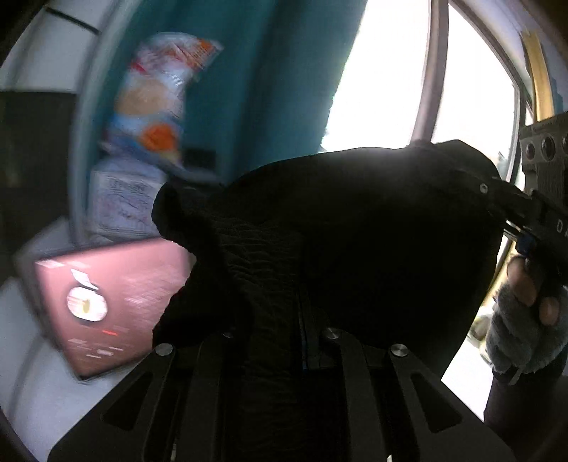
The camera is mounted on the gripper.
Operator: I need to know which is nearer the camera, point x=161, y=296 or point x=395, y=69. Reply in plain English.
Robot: Point x=161, y=296 is closest.
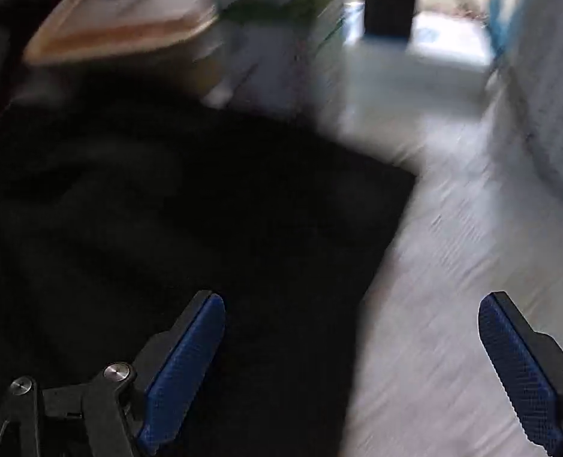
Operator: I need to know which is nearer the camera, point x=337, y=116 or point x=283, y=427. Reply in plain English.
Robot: Point x=283, y=427 is closest.
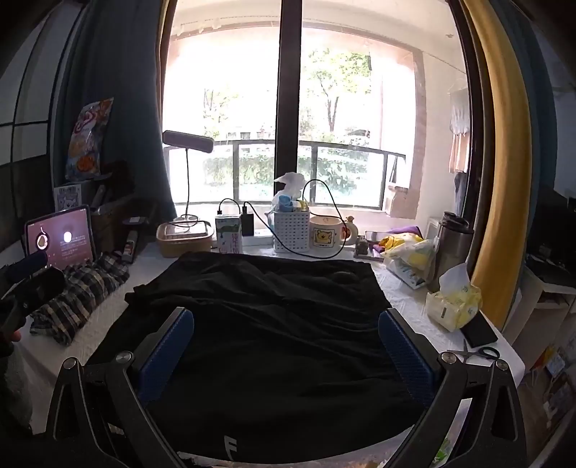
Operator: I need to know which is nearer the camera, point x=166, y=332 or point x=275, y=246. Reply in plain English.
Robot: Point x=166, y=332 is closest.
